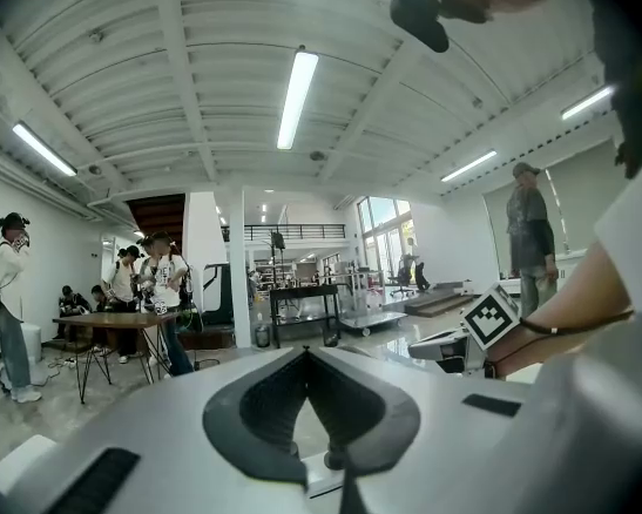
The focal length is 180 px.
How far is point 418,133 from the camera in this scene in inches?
86.96

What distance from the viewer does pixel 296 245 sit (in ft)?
16.546

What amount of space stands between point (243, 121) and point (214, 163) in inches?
38.67

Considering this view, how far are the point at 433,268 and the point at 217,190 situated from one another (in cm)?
597.9

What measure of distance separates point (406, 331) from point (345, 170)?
301.7 cm

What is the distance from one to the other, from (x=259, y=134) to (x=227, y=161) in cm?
79.5

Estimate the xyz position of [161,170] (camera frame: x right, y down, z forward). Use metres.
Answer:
(-2.631, -1.482, 2.123)

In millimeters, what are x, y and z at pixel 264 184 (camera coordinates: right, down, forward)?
(-976, -1283, 2898)

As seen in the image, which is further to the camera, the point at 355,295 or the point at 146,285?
the point at 355,295

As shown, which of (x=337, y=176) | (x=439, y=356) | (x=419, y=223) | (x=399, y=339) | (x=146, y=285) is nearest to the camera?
(x=439, y=356)

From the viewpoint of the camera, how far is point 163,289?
136.5cm

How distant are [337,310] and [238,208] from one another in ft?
7.479

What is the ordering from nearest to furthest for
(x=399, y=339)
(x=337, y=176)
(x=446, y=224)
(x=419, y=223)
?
(x=399, y=339), (x=337, y=176), (x=446, y=224), (x=419, y=223)

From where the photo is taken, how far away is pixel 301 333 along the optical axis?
9.403ft

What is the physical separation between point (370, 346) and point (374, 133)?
9.782ft

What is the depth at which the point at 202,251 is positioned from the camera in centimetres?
304.1

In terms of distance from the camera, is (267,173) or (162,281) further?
(267,173)

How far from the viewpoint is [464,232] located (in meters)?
4.131

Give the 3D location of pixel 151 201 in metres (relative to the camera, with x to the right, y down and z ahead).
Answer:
(-3.363, -1.159, 2.579)

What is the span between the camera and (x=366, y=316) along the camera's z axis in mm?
2944

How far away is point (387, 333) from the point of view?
8.543ft

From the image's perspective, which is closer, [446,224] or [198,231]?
[198,231]

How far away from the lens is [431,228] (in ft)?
16.451
